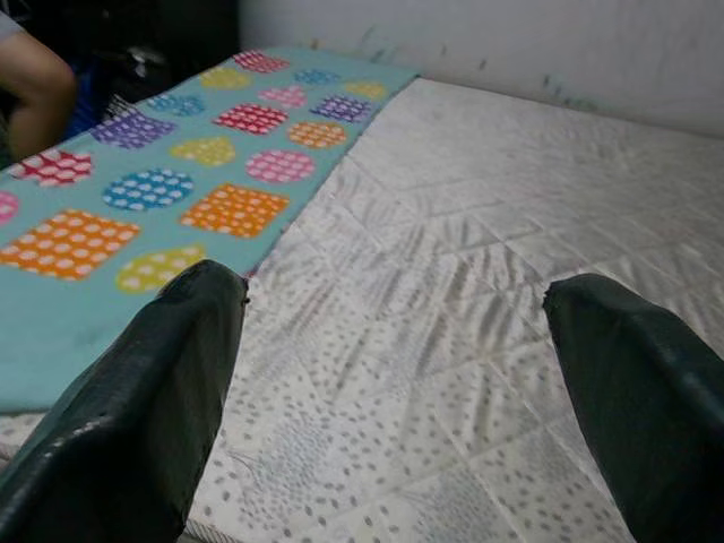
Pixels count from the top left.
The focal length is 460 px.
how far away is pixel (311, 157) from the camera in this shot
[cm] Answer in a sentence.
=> Looking through the camera, pixel (311, 157) is about 90.4 centimetres away.
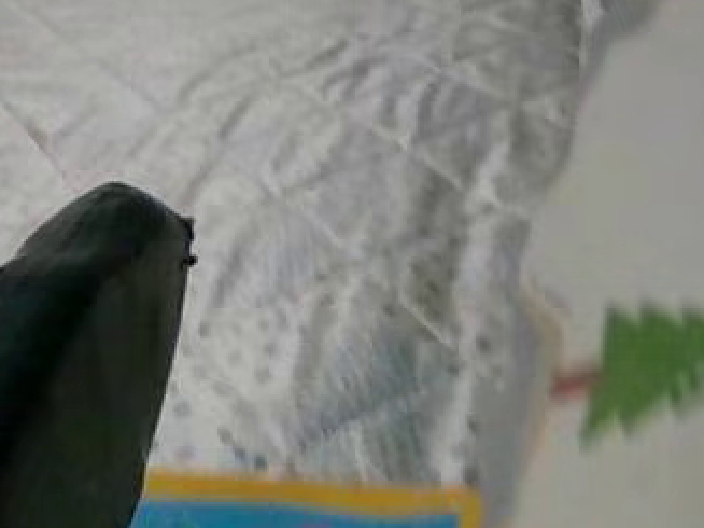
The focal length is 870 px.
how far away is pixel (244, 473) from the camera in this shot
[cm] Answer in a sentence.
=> Looking through the camera, pixel (244, 473) is about 37.2 centimetres away.
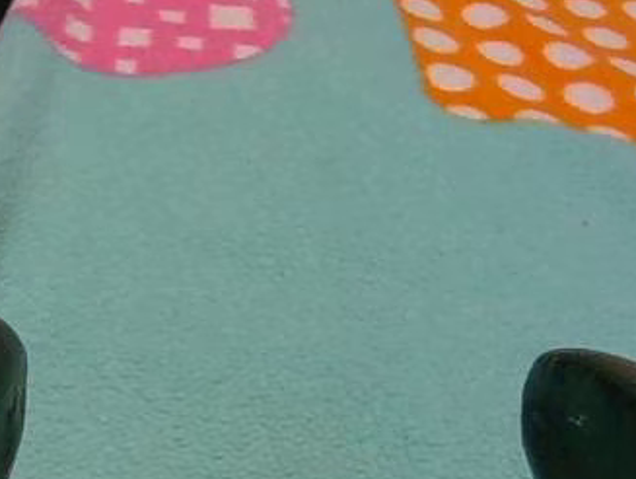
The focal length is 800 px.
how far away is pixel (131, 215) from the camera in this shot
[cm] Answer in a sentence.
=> Looking through the camera, pixel (131, 215) is about 23.1 centimetres away.
